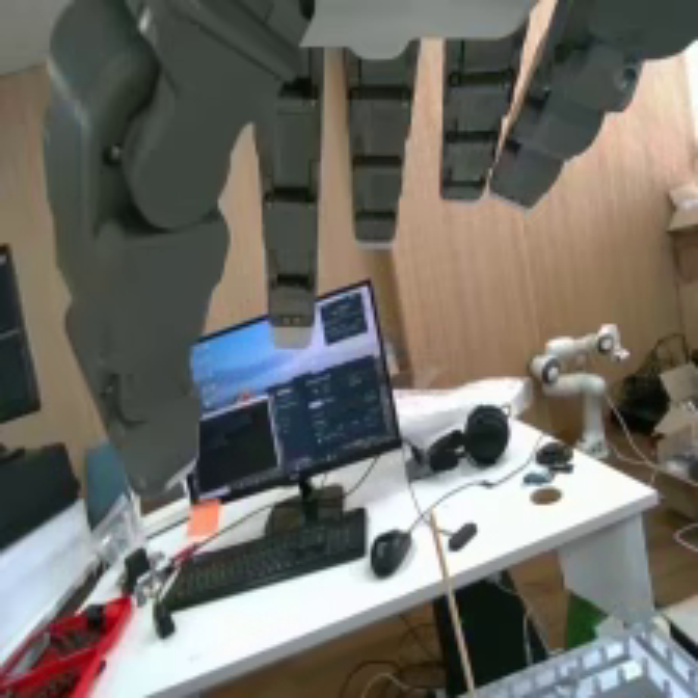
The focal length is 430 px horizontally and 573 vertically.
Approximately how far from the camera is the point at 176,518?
1.309 m

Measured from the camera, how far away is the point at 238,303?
2.713 m

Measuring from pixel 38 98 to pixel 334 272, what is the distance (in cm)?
193.8

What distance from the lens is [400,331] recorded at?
273.3cm

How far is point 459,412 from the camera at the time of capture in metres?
1.125

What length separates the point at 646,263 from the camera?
2.876 meters

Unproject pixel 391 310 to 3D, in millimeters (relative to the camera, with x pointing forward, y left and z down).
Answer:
(2815, -246, -186)

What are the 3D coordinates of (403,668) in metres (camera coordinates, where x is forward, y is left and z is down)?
(1.574, -0.185, 0.898)

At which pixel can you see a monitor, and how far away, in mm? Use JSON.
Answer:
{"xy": [297, 391], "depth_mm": 1056}

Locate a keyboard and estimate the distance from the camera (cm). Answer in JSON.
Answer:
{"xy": [269, 559], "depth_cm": 89.5}

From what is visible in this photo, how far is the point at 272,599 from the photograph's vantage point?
2.606 feet

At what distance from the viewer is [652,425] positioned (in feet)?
8.408

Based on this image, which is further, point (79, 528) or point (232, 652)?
point (79, 528)

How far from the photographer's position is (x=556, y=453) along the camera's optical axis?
0.944 m

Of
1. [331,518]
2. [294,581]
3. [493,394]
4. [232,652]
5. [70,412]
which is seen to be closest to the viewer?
[232,652]

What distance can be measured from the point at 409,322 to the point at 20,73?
101.19 inches

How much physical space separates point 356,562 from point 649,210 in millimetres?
3020

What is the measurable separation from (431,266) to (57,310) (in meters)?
2.317

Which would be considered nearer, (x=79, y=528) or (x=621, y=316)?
(x=79, y=528)
